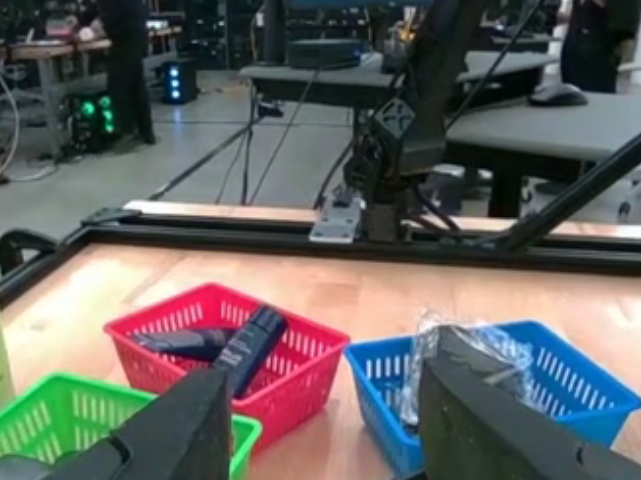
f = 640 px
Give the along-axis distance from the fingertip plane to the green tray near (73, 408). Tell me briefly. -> Close to 276 mm.
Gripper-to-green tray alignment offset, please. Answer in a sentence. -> That's 141 mm to the left and 182 mm down.
